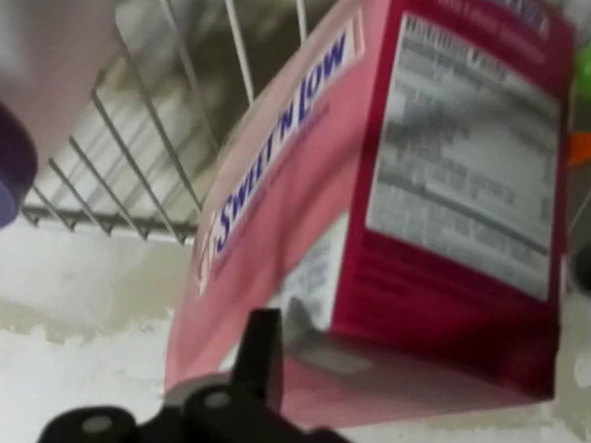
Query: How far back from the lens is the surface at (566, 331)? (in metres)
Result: 0.406 metres
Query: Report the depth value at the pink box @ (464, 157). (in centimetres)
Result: 16.7 centimetres
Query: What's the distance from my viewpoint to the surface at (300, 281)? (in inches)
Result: 6.5 inches
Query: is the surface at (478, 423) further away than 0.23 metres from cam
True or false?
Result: true
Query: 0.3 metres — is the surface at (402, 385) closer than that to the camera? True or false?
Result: true
